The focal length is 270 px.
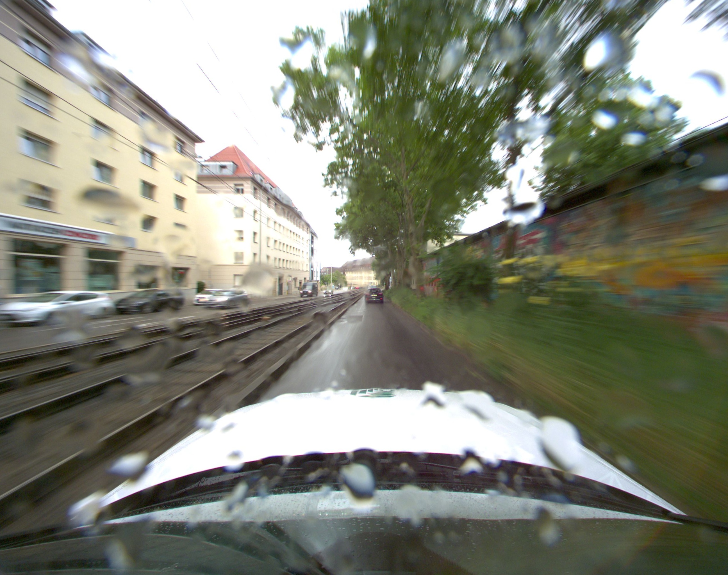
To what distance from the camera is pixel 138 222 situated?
2227cm

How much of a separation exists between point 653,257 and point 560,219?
358 centimetres

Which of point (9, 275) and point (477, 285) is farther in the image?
point (9, 275)

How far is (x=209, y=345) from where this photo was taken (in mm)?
6762

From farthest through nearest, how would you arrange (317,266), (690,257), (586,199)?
1. (317,266)
2. (586,199)
3. (690,257)

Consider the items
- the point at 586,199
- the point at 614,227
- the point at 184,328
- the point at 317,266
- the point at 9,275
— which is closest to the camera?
the point at 614,227

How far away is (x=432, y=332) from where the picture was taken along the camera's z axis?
8.41 meters

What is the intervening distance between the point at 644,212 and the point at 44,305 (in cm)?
2143

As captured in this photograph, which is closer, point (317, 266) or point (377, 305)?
point (377, 305)

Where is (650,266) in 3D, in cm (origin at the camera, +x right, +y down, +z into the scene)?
(667, -45, 645)

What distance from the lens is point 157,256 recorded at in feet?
79.2

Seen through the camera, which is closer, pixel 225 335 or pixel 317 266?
pixel 225 335

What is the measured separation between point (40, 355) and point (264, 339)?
4.51 m

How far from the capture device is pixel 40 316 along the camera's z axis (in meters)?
11.6

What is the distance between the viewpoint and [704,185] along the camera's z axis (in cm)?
540

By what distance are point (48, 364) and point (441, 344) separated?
25.2 feet

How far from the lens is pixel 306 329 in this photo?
9.80 meters

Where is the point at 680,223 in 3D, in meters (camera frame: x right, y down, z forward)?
(6.67, -1.32, 5.83)

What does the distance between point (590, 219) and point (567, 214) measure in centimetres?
107

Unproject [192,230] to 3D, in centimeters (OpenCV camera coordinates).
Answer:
(-1872, -576, 2893)

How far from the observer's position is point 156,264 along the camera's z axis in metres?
24.1

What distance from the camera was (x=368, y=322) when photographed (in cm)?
1105

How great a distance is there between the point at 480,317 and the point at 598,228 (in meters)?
5.33
